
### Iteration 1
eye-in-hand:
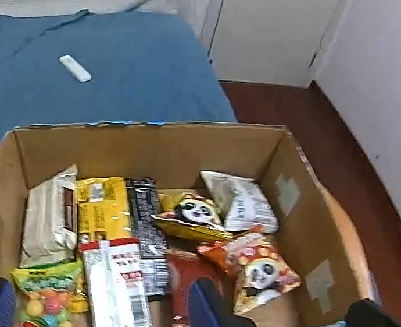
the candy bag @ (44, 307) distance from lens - 30 cm.
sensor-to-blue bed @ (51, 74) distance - 113 cm.
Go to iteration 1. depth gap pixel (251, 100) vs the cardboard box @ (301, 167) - 170 cm.

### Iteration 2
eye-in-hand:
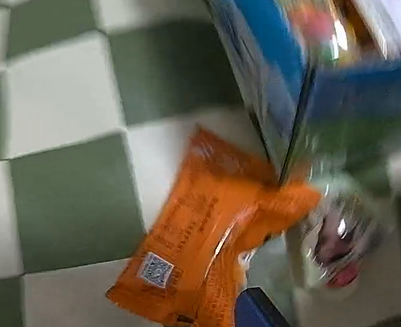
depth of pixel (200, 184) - 19 cm.
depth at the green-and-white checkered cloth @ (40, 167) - 20 cm.
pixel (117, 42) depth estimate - 23 cm.

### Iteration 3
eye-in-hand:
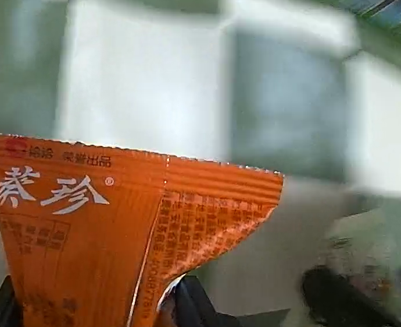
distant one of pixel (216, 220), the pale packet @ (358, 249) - The pale packet @ (358, 249).

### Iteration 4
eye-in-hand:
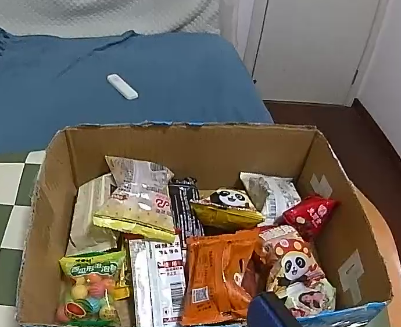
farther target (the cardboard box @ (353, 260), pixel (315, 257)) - Pixel (315, 257).
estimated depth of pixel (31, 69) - 126 cm.
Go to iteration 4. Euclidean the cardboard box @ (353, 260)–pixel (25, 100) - 115 cm.
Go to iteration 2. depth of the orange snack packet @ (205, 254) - 18 cm.
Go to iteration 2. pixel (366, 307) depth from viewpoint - 19 cm.
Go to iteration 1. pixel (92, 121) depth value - 103 cm.
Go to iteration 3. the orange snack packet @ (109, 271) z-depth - 9 cm.
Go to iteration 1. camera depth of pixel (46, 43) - 123 cm.
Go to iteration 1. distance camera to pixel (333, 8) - 197 cm.
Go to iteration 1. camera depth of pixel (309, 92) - 239 cm.
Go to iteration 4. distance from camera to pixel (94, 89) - 124 cm.
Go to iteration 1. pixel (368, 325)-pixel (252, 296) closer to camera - Pixel (368, 325).
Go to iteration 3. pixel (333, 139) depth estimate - 18 cm.
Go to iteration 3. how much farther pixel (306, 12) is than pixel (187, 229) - 9 cm.
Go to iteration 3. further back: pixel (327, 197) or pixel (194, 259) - Pixel (327, 197).
